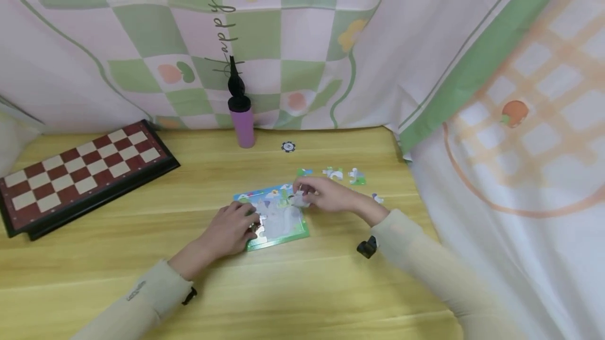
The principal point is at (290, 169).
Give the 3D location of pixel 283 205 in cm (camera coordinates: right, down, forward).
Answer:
(-1.8, 9.7, 54.6)

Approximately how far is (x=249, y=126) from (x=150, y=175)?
27.0cm

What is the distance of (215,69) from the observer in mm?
431

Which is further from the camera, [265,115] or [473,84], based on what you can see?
[265,115]

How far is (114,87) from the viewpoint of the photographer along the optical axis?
463mm

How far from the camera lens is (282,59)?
16.34 inches

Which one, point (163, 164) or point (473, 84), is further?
point (163, 164)

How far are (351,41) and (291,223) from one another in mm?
420

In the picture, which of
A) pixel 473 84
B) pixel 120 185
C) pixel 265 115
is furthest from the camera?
pixel 265 115

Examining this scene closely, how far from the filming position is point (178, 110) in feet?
1.785

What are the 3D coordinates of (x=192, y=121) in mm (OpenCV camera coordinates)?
(-257, -142, 591)

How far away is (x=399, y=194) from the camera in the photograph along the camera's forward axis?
1.921 ft

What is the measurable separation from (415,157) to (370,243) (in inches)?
13.24

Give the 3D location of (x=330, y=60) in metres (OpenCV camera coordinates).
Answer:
(0.072, -0.227, 0.421)

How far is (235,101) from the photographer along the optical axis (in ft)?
1.566

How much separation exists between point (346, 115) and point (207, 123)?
14.71 inches

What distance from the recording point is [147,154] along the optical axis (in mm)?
538

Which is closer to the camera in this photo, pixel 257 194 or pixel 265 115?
pixel 257 194

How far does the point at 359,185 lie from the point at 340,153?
11.7 centimetres

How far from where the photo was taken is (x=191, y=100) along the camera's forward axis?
1.698 ft

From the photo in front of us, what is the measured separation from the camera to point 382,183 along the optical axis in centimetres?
59.8

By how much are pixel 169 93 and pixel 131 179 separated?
9.21 inches

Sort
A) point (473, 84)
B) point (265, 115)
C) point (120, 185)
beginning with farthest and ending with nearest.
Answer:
1. point (265, 115)
2. point (120, 185)
3. point (473, 84)
